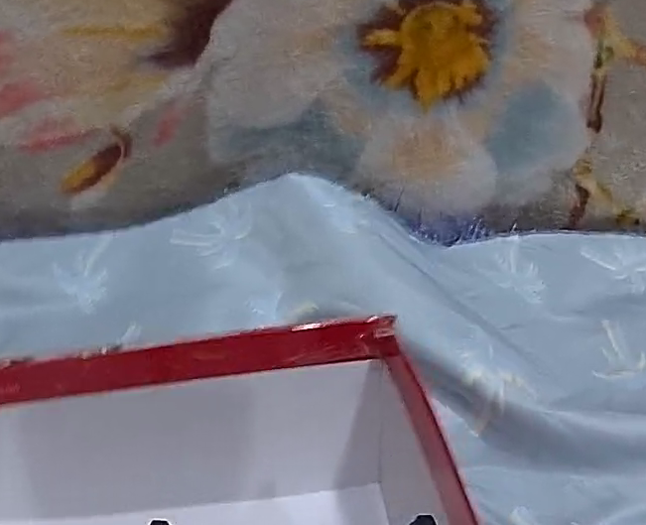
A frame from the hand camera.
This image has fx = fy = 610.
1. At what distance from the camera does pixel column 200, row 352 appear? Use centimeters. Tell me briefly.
The distance from the camera to pixel column 200, row 352 is 22.3 centimeters.
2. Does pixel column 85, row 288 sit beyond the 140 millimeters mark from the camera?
Yep.
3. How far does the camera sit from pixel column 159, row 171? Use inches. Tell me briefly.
The z-distance from the camera to pixel column 159, row 171 is 13.6 inches.
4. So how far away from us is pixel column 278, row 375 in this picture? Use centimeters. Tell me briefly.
From where the picture was taken, pixel column 278, row 375 is about 22.8 centimeters away.
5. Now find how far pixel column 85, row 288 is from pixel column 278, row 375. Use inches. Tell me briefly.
As the crow flies, pixel column 278, row 375 to pixel column 85, row 288 is 6.4 inches.
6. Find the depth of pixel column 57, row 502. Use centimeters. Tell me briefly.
The camera sees pixel column 57, row 502 at a depth of 24.5 centimeters.
